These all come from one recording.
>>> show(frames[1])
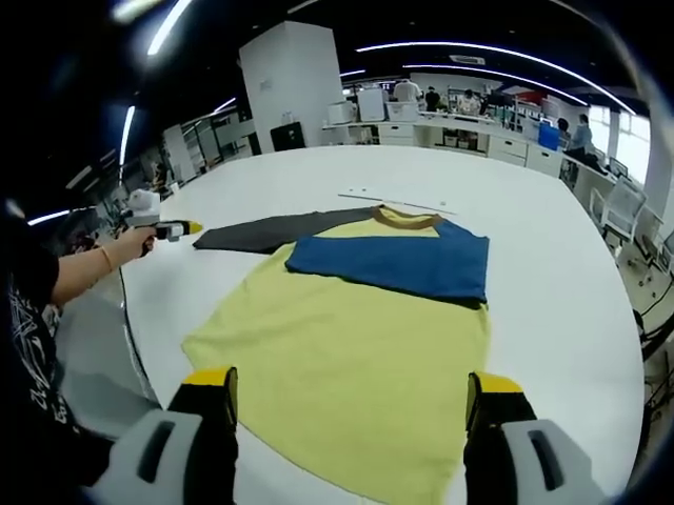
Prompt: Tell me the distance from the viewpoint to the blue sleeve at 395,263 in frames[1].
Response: 31.2 cm.

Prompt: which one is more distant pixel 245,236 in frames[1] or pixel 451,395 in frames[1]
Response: Pixel 245,236 in frames[1].

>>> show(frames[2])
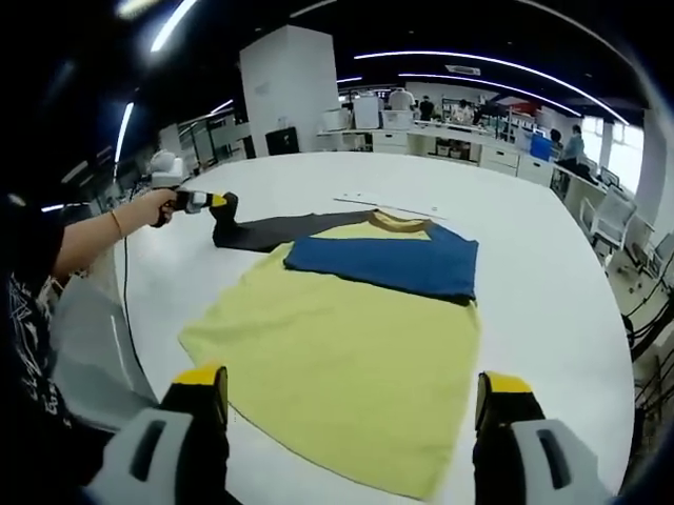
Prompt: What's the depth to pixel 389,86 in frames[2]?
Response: 434.4 cm.

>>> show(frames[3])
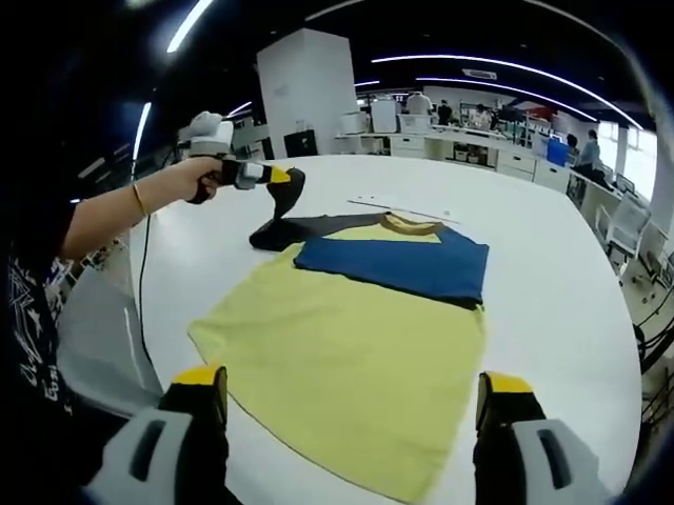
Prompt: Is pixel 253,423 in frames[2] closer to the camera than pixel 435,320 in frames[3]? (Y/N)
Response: Y.

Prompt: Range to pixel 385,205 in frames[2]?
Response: 50.3 cm.

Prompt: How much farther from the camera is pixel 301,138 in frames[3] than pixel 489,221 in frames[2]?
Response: 189.0 cm.

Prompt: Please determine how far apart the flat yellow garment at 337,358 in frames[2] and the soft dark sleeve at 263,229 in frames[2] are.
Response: 34.3 cm.

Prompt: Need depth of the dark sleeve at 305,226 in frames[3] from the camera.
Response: 46.5 cm.

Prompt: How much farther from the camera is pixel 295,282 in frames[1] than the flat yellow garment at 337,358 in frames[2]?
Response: 9.0 cm.

